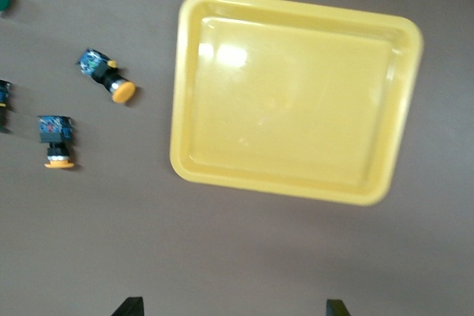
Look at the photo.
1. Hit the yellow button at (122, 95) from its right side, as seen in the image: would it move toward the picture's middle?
No
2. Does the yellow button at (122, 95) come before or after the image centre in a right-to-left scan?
After
